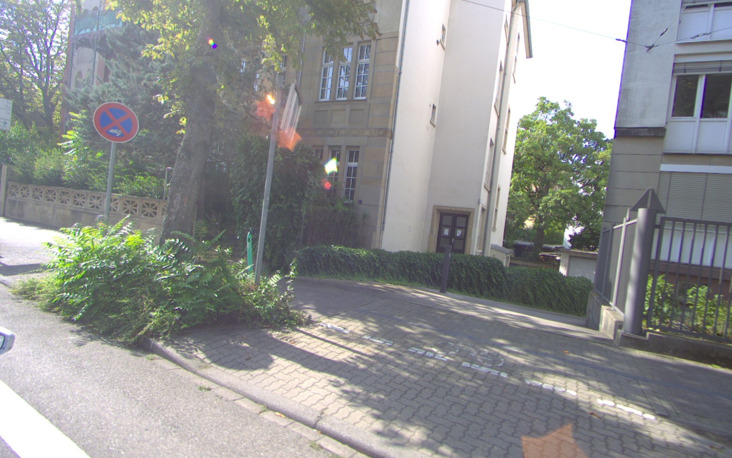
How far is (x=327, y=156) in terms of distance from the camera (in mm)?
15552

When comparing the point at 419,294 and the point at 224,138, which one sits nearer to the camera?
the point at 419,294

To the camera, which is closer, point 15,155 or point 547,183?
point 15,155

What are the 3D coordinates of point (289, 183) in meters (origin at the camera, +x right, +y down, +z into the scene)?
(-1.80, -1.24, 8.64)

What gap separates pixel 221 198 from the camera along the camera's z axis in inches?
547

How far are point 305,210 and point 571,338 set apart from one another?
5902 mm

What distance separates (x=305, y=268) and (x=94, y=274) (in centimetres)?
506

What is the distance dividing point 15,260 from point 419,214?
14.9 m

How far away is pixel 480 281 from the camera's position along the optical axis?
1380cm

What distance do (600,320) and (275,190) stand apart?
7823 millimetres

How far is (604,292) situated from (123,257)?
10.2m

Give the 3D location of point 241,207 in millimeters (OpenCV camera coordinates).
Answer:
(-2960, -709, 8815)

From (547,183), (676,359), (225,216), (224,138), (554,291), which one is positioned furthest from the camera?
(547,183)

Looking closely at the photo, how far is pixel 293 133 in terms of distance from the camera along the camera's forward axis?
5.84m

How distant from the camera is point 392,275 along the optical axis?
1113cm

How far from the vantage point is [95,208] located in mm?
12380

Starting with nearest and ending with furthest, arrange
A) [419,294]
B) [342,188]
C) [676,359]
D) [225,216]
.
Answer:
[676,359], [419,294], [225,216], [342,188]

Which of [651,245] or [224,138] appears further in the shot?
[224,138]

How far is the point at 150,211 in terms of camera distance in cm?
1107

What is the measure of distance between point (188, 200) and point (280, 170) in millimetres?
3101

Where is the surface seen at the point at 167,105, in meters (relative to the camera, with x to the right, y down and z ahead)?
(-2.82, -1.81, 5.29)

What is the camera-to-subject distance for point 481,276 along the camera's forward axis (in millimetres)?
13665

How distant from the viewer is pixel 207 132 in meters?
5.56
